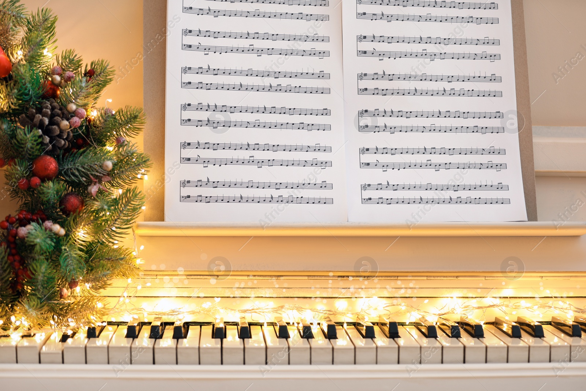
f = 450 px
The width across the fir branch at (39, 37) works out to 3 cm.
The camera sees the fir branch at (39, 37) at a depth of 46 cm.
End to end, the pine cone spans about 6 cm.
